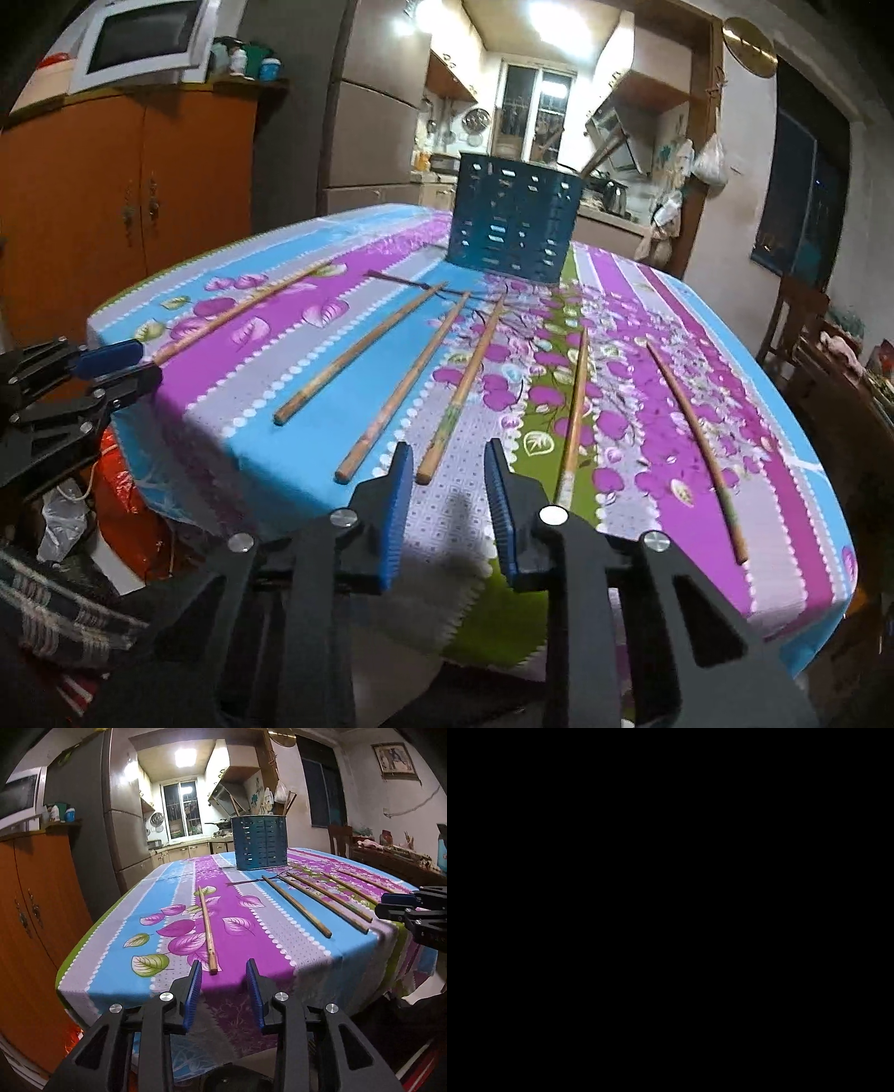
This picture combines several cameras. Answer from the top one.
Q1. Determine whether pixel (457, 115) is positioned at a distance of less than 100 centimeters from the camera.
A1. nope

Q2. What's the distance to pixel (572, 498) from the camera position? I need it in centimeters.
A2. approximately 14.5 centimeters

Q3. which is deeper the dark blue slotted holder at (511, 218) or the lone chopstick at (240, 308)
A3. the dark blue slotted holder

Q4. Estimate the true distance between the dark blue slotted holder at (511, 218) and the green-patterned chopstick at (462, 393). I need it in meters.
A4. approximately 0.254 meters

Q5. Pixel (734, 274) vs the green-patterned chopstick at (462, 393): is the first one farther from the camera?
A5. yep

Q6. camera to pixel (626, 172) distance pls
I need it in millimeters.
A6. approximately 2067 millimeters

